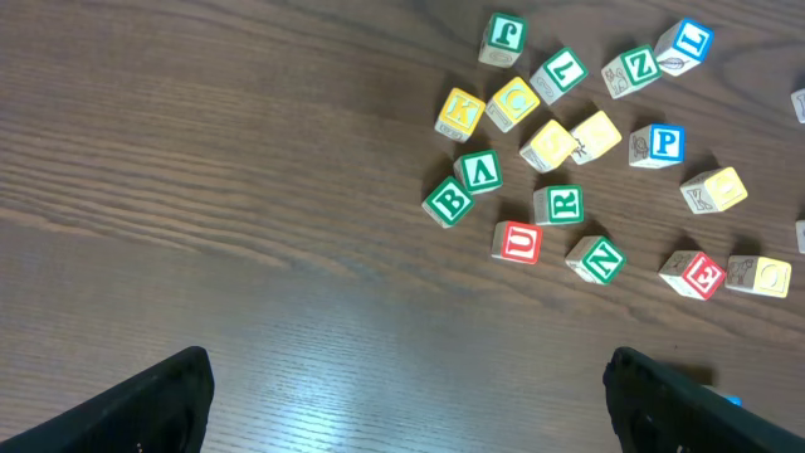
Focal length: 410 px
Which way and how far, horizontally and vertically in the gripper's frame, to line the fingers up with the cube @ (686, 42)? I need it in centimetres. right by 24.0 cm, up by 6.2 cm
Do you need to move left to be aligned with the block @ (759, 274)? nope
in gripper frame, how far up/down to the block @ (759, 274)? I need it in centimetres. down by 11.3 cm
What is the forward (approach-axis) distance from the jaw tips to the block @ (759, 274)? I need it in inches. 8.6 in
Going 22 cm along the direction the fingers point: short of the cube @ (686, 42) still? yep
